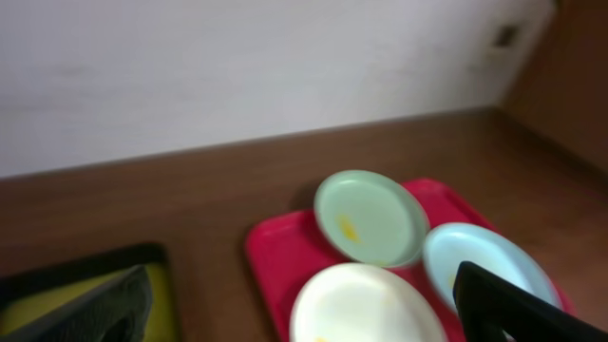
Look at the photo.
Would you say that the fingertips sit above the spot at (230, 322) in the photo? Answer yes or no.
yes
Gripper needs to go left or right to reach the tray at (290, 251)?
left
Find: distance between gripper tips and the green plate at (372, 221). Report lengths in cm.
44.1 centimeters
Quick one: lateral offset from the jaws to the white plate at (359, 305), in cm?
7.3 centimeters to the right
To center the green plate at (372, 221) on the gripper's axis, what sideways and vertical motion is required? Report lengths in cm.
11.3 centimeters to the right / 23.1 centimeters down
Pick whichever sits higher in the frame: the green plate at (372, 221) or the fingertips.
the green plate at (372, 221)
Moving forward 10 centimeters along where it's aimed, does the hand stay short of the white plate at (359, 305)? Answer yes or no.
yes
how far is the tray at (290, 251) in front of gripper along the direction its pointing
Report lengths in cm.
28.9 centimeters
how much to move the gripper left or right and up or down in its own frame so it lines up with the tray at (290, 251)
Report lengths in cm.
2.2 centimeters to the left / 23.5 centimeters down
